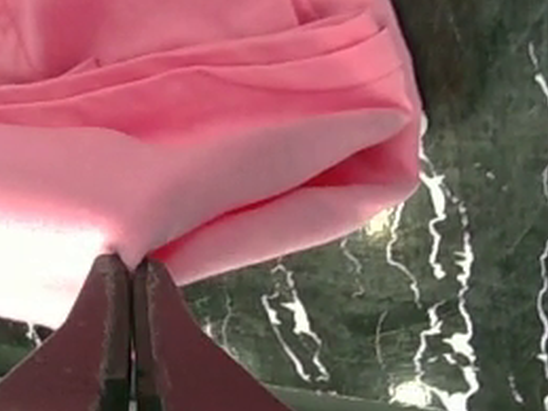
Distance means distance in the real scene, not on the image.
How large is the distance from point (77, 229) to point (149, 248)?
0.058 ft

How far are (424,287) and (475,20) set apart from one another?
0.341 feet

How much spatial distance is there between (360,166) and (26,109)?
141 mm

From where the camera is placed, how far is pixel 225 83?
0.290 meters

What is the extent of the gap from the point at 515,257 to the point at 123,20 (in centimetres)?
16.4

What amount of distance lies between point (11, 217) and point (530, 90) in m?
0.172

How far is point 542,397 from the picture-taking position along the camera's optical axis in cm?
32.6

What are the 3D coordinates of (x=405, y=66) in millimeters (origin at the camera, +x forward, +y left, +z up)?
(278, -42, 45)

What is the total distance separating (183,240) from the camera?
16.9 cm

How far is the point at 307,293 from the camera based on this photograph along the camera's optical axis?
0.348 metres

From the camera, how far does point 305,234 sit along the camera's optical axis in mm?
222

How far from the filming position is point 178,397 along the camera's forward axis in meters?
0.085

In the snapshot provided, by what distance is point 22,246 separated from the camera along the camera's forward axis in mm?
177

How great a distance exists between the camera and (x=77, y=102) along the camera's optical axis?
31.1cm

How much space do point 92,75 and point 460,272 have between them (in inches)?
6.09

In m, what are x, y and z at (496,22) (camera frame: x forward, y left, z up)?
(0.268, -0.068, 0.057)

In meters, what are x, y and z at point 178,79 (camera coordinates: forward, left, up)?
(0.296, 0.035, 0.045)

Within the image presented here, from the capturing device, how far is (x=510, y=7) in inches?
10.41
